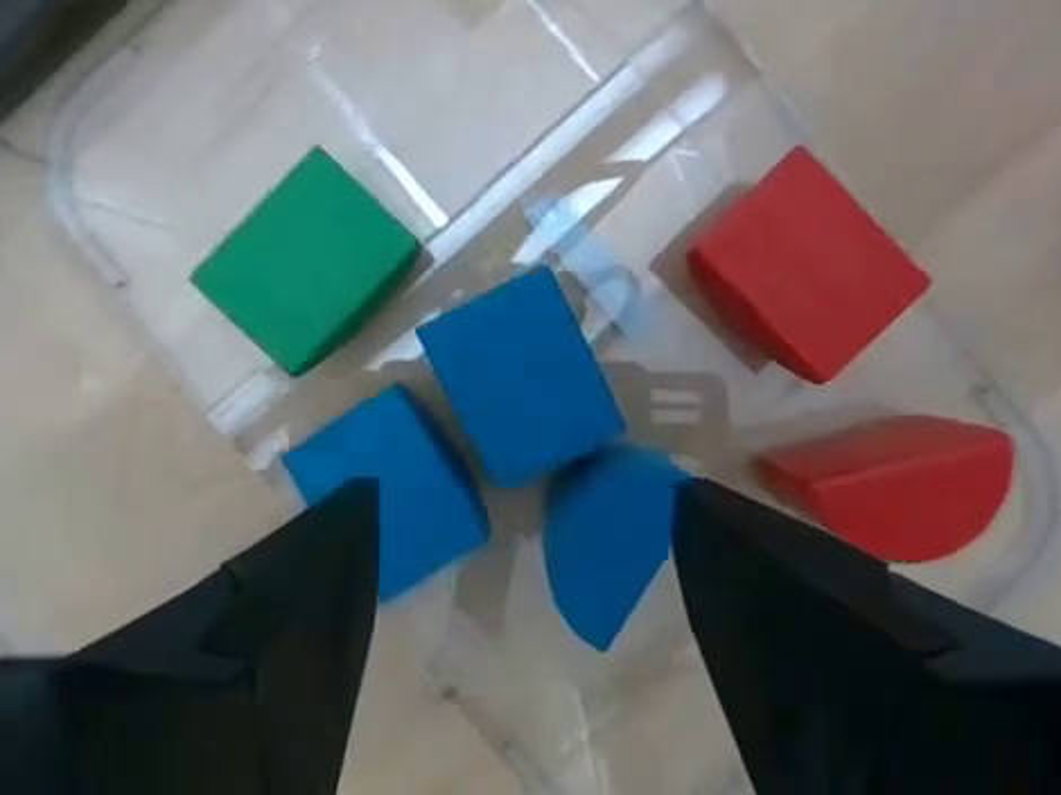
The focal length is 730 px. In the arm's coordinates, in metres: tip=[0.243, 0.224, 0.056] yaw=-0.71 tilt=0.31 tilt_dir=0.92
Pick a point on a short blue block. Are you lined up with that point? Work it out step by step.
Short blue block: at (615, 493)
Where the gripper would land: (511, 482)
Gap right in the picture: about 0.020 m
Gap up in the picture: about -0.001 m
Picture right, in the arm's axes = (cos(yaw), sin(yaw)) = (cos(-0.71), sin(-0.71)) = (0.758, -0.652)
Picture up, in the arm's axes = (-sin(yaw), cos(yaw)) = (0.652, 0.758)
Move = gap right * picture right + gap up * picture up = 0.020 * (0.758, -0.652) + (-0.001) * (0.652, 0.758) = (0.015, -0.014) m
Goal = tip + move = (0.243, 0.224) + (0.015, -0.014) = (0.258, 0.210) m
Distance to move = sqrt(0.015^2 + (-0.014)^2) = 0.021 m
Lined up (within 0.02 m)? 0.021 >= 0.02, so no
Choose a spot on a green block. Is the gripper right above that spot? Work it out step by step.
Green block: at (308, 265)
Where the gripper would land: (511, 482)
Gap right in the picture: about -0.042 m
Gap up in the picture: about 0.044 m
Picture right, in the arm's axes = (cos(yaw), sin(yaw)) = (cos(-0.71), sin(-0.71)) = (0.758, -0.652)
Picture up, in the arm's axes = (-sin(yaw), cos(yaw)) = (0.652, 0.758)
Move = gap right * picture right + gap up * picture up = -0.042 * (0.758, -0.652) + 0.044 * (0.652, 0.758) = (-0.003, 0.061) m
Goal = tip + move = (0.243, 0.224) + (-0.003, 0.061) = (0.240, 0.285) m
Distance to move = sqrt((-0.003)^2 + 0.061^2) = 0.061 m
Lined up (within 0.02 m)? 0.061 >= 0.02, so no
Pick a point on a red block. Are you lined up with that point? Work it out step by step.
Red block: at (804, 274)
Where the gripper would land: (511, 482)
Gap right in the picture: about 0.059 m
Gap up in the picture: about 0.042 m
Picture right, in the arm's axes = (cos(yaw), sin(yaw)) = (cos(-0.71), sin(-0.71)) = (0.758, -0.652)
Picture up, in the arm's axes = (-sin(yaw), cos(yaw)) = (0.652, 0.758)
Move = gap right * picture right + gap up * picture up = 0.059 * (0.758, -0.652) + 0.042 * (0.652, 0.758) = (0.072, -0.007) m
Goal = tip + move = (0.243, 0.224) + (0.072, -0.007) = (0.315, 0.217) m
Distance to move = sqrt(0.072^2 + (-0.007)^2) = 0.072 m
Lined up (within 0.02 m)? 0.072 >= 0.02, so no
